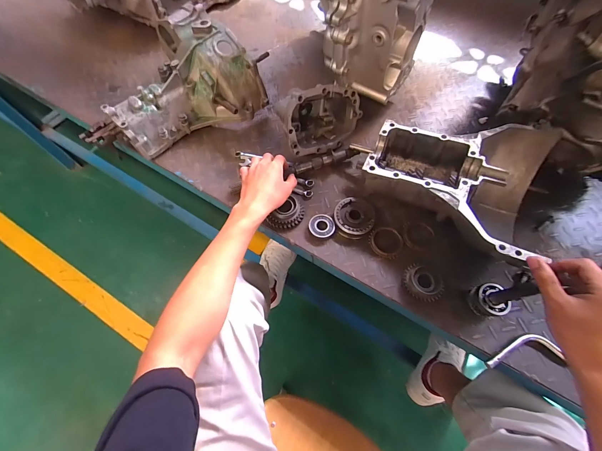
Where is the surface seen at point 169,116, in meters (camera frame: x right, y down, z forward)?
(-0.275, -0.228, 0.589)

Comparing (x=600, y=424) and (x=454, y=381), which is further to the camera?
(x=454, y=381)

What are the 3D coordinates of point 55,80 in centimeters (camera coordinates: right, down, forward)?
(-59.1, -35.0, 67.8)

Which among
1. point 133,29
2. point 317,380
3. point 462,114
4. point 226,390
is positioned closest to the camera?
point 226,390

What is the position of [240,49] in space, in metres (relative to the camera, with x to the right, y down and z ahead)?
(-0.125, -0.361, 0.575)

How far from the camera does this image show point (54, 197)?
1253 mm

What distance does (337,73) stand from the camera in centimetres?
56.6

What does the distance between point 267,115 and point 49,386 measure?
4.005 feet

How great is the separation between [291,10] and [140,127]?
23.28 inches

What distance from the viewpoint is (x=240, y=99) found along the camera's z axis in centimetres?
60.3

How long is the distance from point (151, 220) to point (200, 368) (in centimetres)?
92.0

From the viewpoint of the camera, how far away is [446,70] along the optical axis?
71.5 cm

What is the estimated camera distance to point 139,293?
117.7 cm

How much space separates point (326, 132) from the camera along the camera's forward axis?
2.082 feet

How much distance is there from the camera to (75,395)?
1011 millimetres

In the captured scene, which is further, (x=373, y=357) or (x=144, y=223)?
(x=144, y=223)

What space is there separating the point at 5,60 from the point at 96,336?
3.007 feet

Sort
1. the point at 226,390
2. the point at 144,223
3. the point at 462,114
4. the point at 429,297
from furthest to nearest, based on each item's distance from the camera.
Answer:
the point at 144,223 > the point at 462,114 > the point at 429,297 > the point at 226,390

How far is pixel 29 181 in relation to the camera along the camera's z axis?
1.275 m

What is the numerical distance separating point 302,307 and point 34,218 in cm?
123.7

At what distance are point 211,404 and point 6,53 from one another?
972mm

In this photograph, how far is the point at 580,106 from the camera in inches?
15.89
